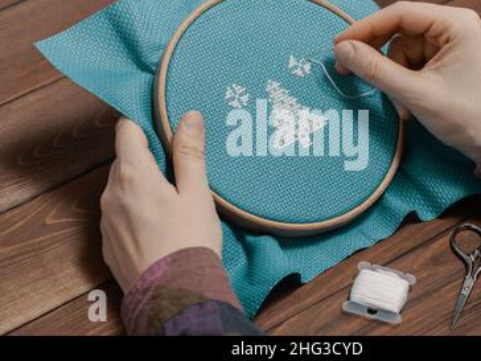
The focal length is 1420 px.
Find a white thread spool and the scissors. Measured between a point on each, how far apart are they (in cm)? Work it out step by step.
White thread spool: pixel (378, 292), depth ≈ 100.0 cm
Scissors: pixel (479, 261), depth ≈ 103.0 cm
Difference in the image plane ≈ 7.7 cm
Depth difference = 103.0 - 100.0 = 3.0 cm
Total distance = √(difference in the image plane² + depth difference²) = √(7.7² + 3.0²) = 8.3 cm
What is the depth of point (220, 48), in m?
1.03
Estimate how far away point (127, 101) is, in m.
1.01
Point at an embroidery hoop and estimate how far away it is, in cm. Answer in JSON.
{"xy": [220, 200], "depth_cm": 100.2}
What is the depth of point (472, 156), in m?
1.04
